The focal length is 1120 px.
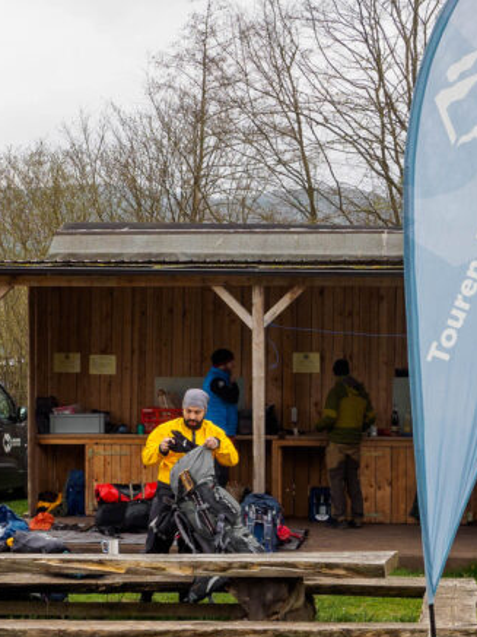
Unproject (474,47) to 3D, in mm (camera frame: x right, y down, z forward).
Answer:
(1070, -1223, 5146)

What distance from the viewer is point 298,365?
13.7 meters

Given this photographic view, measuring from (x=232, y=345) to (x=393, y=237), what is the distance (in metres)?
2.52

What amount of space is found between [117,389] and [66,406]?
0.73 meters

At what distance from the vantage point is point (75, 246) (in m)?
14.4

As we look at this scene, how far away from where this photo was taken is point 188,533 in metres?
7.63

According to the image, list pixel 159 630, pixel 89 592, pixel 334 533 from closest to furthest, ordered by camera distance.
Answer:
pixel 159 630, pixel 89 592, pixel 334 533

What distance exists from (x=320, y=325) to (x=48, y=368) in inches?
133

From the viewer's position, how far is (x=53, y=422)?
42.8 feet

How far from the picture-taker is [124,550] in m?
8.95

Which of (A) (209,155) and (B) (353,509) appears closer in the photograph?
(B) (353,509)

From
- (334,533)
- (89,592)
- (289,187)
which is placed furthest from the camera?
(289,187)

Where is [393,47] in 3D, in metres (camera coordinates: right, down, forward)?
(3.38, -5.89, 24.81)

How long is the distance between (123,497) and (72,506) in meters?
1.43

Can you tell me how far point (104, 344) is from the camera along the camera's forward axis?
45.3ft

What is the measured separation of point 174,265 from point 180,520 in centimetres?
378

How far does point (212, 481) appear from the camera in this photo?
7.66 m

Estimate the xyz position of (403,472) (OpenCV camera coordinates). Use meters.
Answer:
(1.90, 1.78, 12.83)

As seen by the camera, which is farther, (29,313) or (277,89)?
(277,89)

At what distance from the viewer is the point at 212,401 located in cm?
1227

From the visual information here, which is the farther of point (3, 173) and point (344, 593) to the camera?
point (3, 173)

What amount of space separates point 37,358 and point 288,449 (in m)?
3.24

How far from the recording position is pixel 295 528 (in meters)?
12.3
